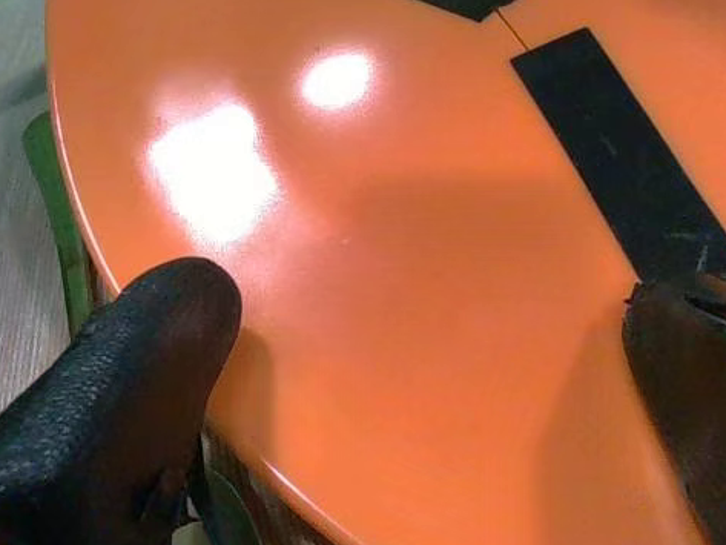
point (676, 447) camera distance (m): 0.090
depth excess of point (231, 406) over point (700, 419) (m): 0.022
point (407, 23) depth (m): 0.140
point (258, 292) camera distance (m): 0.116
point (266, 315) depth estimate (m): 0.113
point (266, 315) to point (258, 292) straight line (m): 0.005
